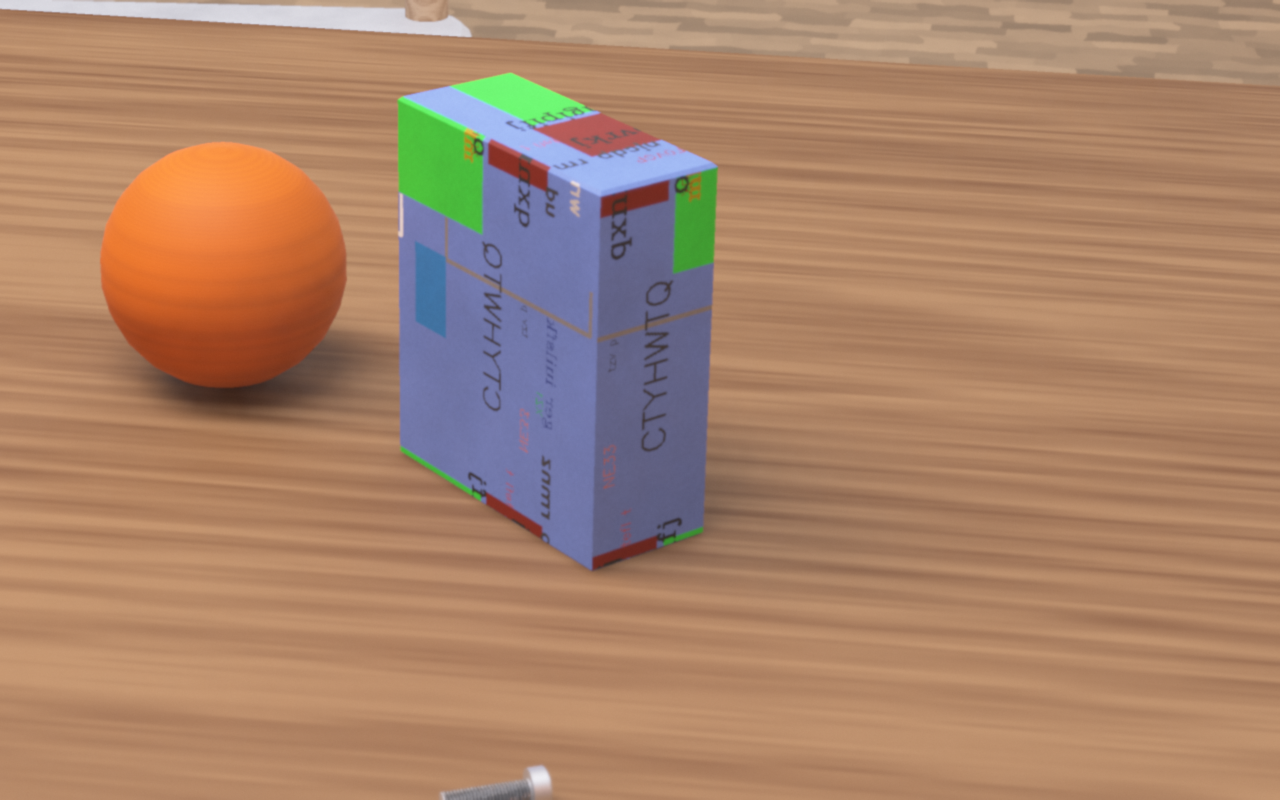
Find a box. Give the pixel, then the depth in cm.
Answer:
[555, 315], 59.7 cm

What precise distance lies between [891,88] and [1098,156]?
7.9 cm

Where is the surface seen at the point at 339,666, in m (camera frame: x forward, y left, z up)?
(0.572, 0.058, -0.052)

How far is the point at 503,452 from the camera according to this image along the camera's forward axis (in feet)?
2.051

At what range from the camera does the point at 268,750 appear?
1.784 ft

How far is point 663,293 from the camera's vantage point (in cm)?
59.5

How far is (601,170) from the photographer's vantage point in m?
0.586

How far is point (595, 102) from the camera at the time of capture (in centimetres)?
88.3

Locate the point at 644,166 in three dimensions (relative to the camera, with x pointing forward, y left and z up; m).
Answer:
(0.589, -0.001, 0.047)

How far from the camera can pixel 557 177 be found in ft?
1.919

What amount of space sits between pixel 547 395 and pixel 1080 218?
24.7 centimetres

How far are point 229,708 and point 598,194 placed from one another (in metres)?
0.122

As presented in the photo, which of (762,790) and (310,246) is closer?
(762,790)

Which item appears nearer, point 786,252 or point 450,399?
point 450,399

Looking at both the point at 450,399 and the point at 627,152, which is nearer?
the point at 627,152

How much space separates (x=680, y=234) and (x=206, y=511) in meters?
0.122

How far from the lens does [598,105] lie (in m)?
0.880

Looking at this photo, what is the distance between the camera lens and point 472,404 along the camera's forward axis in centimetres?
63.0
